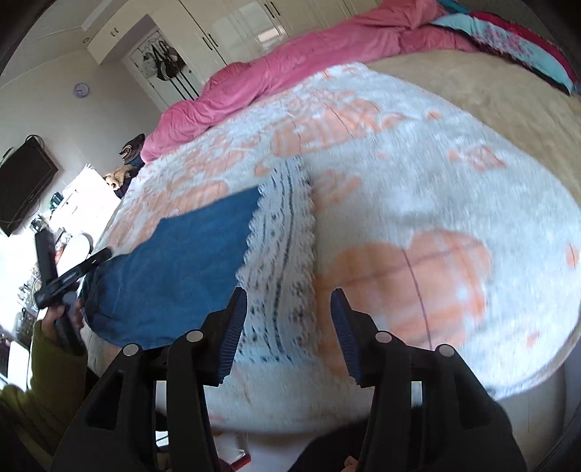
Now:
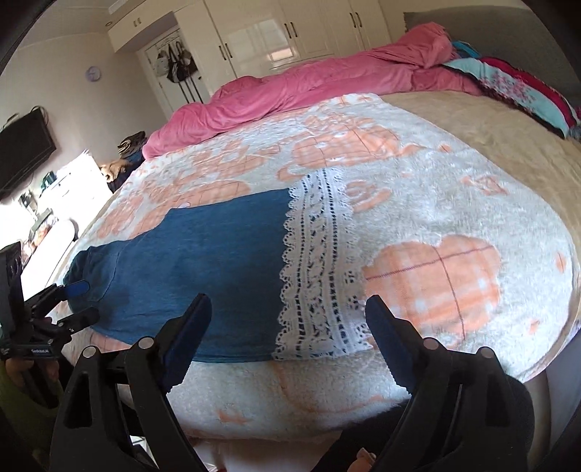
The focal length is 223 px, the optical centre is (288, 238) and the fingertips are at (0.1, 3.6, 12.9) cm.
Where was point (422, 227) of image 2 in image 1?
[391, 222]
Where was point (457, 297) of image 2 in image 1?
[427, 312]
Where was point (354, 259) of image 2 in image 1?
[304, 264]
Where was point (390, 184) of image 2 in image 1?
[361, 169]
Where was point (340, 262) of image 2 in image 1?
[289, 267]
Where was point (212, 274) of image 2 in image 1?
[190, 283]
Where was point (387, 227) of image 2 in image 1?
[350, 224]
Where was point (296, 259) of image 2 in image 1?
[253, 263]
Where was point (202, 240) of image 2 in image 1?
[184, 248]
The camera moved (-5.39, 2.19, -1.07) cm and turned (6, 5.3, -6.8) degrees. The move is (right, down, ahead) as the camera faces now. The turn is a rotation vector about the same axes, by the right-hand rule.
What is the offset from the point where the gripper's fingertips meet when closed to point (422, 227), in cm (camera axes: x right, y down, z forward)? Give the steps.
Same point in image 1: (391, 222)
Lens distortion: too large to triangulate
Depth ≈ 16.7 cm
Right of the camera ≈ 11.5 cm
Down from the camera ≈ -1.0 cm
Offset = (right, down, depth) − fingertips = (11.5, -1.0, 16.7) − (0.1, 3.6, 12.9) = (11.4, -4.6, 3.8) cm
If I closed now, would that point be between the fingertips? no
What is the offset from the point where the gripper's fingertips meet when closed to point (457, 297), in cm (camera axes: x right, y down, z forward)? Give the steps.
Same point in image 1: (427, 312)
Lens distortion: too large to triangulate
Depth ≈ 11.7 cm
Right of the camera ≈ 11.6 cm
Down from the camera ≈ 4.0 cm
Offset = (right, down, depth) − fingertips = (11.6, 4.0, 11.7) − (0.1, 3.6, 12.9) = (11.5, 0.4, -1.2) cm
If I closed now, would that point be between the fingertips? no
